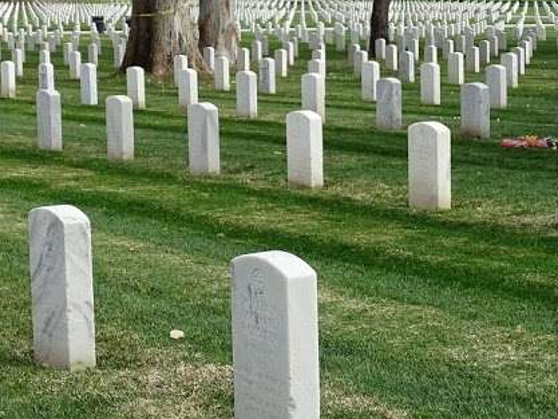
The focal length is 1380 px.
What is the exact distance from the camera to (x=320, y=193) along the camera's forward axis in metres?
12.8

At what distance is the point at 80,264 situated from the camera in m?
7.15

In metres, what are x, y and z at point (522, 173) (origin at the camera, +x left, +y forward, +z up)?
(-2.36, 13.23, 0.35)

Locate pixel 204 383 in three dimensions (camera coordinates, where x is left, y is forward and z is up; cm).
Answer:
(36, 681, -85)

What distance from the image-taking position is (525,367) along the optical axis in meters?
6.91

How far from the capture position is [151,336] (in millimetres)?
7731

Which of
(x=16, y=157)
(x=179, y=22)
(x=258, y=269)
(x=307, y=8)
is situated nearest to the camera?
(x=258, y=269)

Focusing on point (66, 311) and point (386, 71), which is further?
point (386, 71)

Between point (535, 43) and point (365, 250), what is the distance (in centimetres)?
2781

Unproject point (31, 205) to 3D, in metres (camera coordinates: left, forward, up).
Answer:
(2.23, 12.61, 0.04)

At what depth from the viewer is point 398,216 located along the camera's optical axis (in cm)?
1148

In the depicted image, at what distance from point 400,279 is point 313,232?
6.17ft

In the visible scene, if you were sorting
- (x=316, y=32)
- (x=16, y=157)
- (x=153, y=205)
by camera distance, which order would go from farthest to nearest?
(x=316, y=32), (x=16, y=157), (x=153, y=205)

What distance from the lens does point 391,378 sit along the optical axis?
6.84 m

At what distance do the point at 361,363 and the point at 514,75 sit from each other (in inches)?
670

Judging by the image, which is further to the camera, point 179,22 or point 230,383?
point 179,22

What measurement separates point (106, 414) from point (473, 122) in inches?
403

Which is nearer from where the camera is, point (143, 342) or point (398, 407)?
point (398, 407)

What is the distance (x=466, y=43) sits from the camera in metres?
29.3

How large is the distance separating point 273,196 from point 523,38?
74.7 feet

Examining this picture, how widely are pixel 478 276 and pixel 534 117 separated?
965 centimetres

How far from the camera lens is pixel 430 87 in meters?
20.3

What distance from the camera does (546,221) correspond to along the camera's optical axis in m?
10.8
